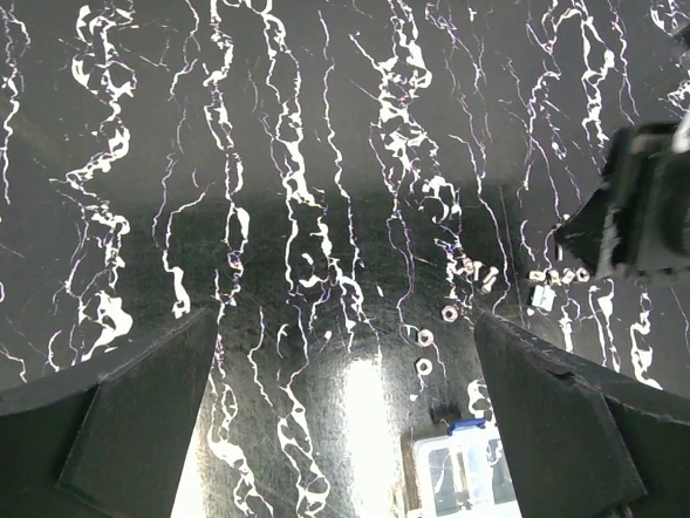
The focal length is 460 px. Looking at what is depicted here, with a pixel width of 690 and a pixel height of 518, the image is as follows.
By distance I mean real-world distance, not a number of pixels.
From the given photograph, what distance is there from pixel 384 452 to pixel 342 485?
4.3 cm

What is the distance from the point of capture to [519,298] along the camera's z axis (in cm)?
41.9

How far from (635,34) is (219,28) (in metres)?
0.448

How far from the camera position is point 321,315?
0.390 m

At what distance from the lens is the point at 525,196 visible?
0.441 m

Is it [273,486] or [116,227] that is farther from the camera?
[116,227]

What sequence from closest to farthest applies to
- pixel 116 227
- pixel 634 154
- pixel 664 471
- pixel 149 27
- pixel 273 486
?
1. pixel 664 471
2. pixel 634 154
3. pixel 273 486
4. pixel 116 227
5. pixel 149 27

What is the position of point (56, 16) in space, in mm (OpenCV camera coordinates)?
(-257, -215, 410)

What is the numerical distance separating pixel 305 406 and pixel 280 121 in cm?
25.3

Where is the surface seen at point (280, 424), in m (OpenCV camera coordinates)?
(-0.052, 0.134, 0.368)

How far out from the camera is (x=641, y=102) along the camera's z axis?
19.10 inches

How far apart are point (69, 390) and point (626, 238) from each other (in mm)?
309

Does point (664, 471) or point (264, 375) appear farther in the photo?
point (264, 375)

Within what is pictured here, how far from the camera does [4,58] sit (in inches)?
15.59

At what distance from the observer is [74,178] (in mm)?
384

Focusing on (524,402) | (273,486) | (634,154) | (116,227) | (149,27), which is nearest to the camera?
(524,402)

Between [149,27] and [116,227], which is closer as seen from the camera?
[116,227]

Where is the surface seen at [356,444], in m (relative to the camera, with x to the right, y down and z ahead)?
(0.010, 0.153, 0.373)

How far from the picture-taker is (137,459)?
9.9 centimetres

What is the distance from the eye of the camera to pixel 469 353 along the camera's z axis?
0.402 metres

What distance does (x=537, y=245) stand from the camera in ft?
1.418

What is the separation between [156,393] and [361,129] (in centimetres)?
36.2

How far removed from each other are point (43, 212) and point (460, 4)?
444 millimetres
